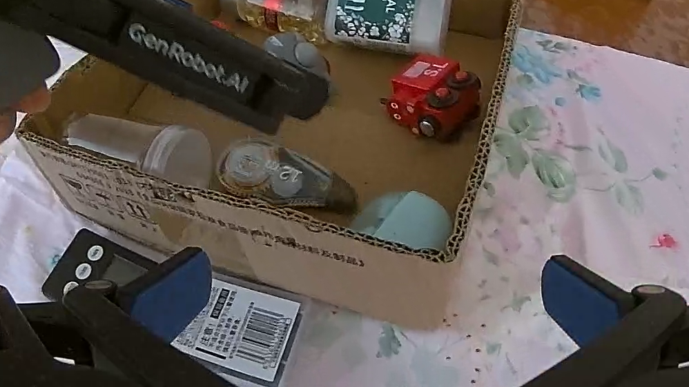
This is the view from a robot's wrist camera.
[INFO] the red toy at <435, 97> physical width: 5.1 cm
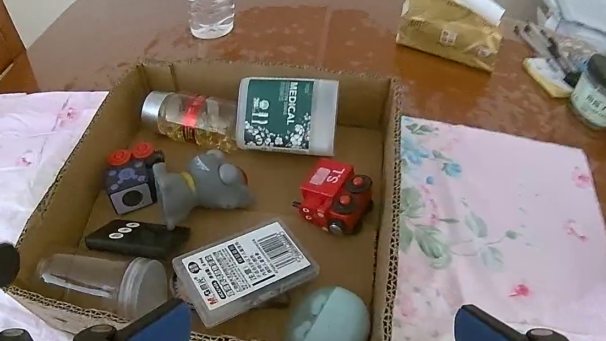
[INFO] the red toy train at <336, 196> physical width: 5.0 cm
